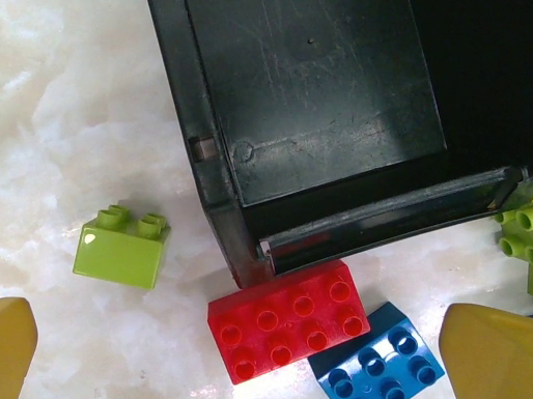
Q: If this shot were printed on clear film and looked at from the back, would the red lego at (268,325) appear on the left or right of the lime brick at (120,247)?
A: left
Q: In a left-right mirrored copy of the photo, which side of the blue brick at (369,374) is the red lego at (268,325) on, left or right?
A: right
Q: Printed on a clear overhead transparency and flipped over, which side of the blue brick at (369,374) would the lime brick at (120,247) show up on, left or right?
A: right
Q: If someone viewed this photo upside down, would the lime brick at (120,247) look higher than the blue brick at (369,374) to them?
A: no
